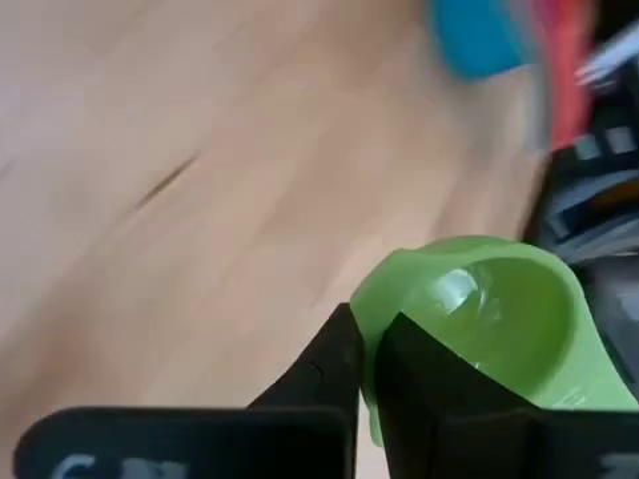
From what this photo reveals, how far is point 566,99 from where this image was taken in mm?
288

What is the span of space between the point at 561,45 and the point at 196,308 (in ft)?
0.915

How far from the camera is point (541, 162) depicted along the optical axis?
15.87 inches

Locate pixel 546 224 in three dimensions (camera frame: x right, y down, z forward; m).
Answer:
(0.209, -0.014, 0.394)

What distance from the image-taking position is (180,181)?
17.9cm

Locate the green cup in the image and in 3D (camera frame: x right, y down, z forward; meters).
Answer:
[498, 326], at (0.053, 0.026, 0.127)

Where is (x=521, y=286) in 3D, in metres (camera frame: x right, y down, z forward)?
(0.057, 0.013, 0.121)

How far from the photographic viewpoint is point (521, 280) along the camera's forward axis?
12.0 centimetres

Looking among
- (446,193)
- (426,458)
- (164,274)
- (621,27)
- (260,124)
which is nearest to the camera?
(426,458)

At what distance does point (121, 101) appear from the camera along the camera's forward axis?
0.166 m

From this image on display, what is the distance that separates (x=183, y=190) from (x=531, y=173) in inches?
12.80

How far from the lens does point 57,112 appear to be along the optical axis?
0.150 m

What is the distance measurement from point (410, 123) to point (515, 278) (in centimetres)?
19.9

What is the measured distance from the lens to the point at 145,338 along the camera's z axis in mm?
164

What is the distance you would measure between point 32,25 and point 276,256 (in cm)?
12.8

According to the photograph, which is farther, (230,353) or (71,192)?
(230,353)

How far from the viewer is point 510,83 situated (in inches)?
14.72

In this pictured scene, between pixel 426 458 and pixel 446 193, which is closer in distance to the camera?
pixel 426 458
